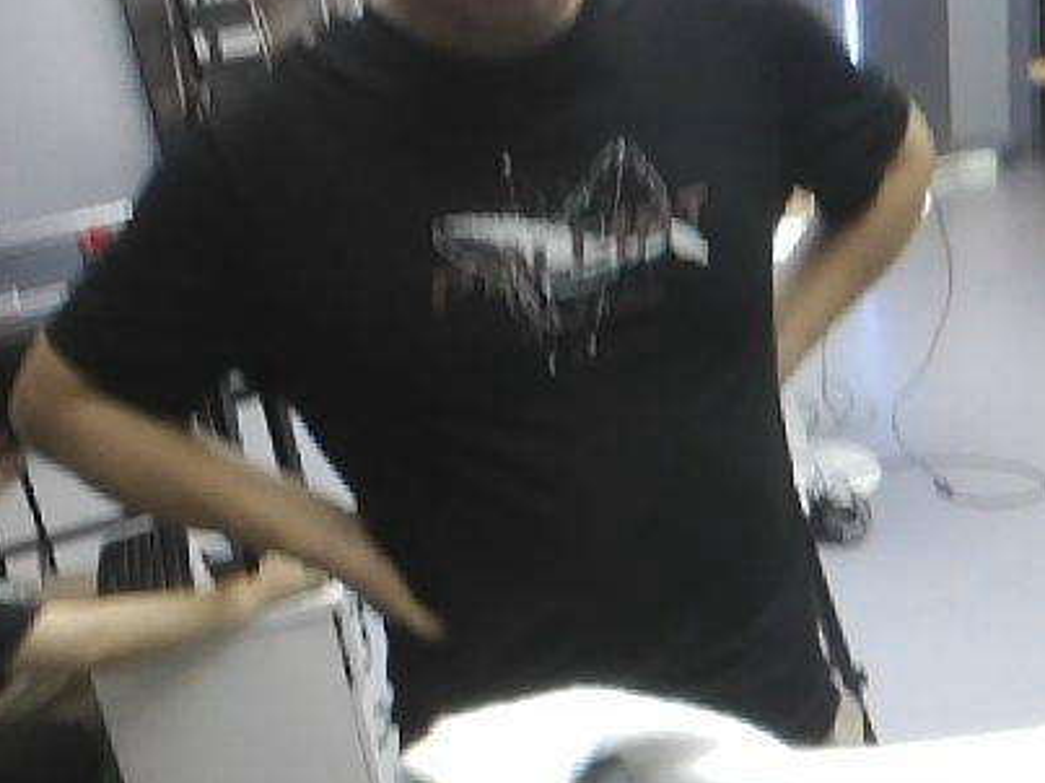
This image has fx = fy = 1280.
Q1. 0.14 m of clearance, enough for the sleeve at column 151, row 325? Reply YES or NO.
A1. YES

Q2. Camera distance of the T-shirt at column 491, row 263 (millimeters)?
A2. 832 mm

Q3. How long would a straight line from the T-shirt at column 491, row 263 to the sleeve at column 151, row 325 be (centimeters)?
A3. 23.2 cm

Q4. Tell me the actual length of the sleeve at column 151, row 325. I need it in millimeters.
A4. 154 mm

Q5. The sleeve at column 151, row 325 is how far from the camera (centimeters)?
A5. 85.9 cm

